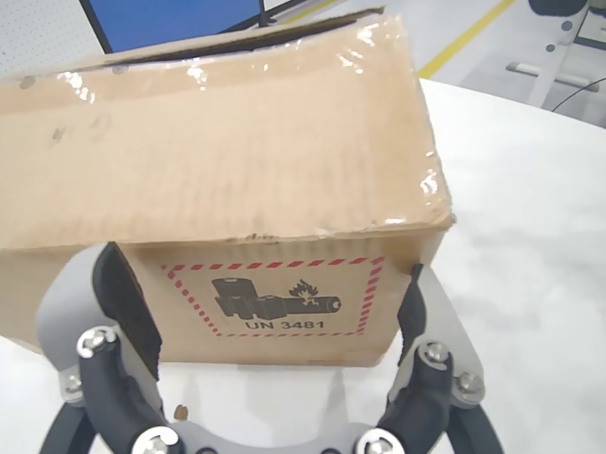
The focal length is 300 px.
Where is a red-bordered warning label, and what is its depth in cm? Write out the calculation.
Location: (257, 299)
Edge pixels: (187, 303), (375, 295)
Apparent span = √((375 − 187)² + (303 − 295)²) = 188 px
Physical span ≈ 9.1 cm
Distance from the camera = focal length × physical span / apparent span = 300 × 9.1 / 188 = 14.5 cm
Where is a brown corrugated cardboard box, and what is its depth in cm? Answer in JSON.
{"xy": [265, 180], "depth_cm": 11.2}
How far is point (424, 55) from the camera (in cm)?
197.0
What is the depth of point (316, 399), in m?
0.22
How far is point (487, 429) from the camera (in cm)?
7.2
